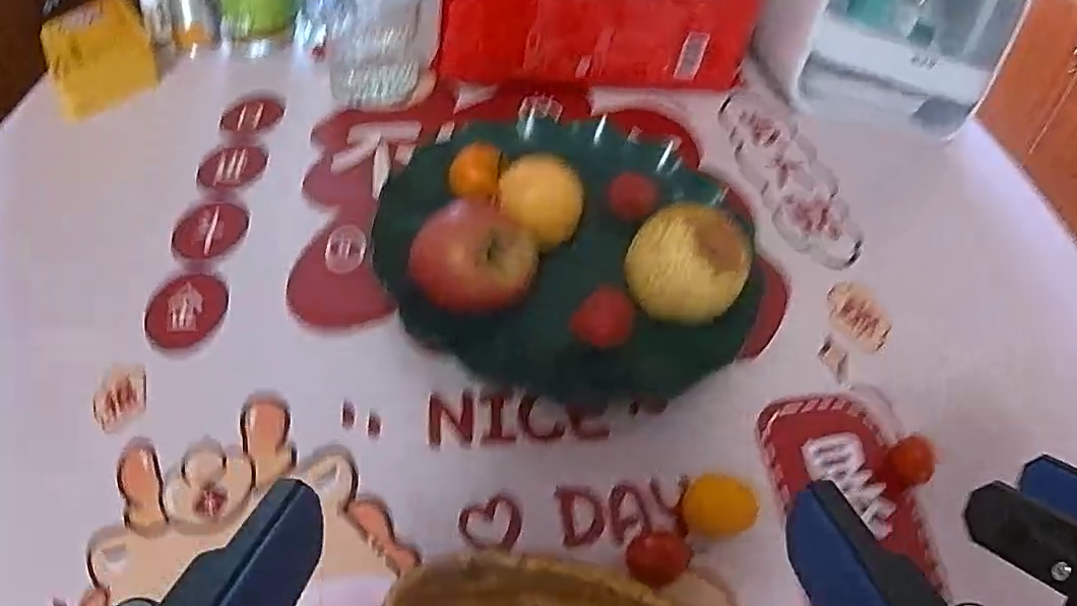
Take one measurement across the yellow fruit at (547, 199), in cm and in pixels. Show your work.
Physical size ≈ 5.2 cm
Edge pixels: (511, 165), (576, 226)
Size in the image = √((576 - 511)² + (226 - 165)²) = 89 px
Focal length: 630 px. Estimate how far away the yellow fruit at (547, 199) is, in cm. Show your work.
Distance from the camera = focal length · physical size / size in the image = 630 · 5.2 / 89 = 36.8 cm
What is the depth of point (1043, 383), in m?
0.390
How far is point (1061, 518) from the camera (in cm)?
11.5
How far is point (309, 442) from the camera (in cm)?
29.2
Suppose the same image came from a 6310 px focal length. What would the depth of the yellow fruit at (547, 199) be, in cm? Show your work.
Distance from the camera = focal length · physical size / size in the image = 6310 · 5.2 / 89 = 368.7 cm
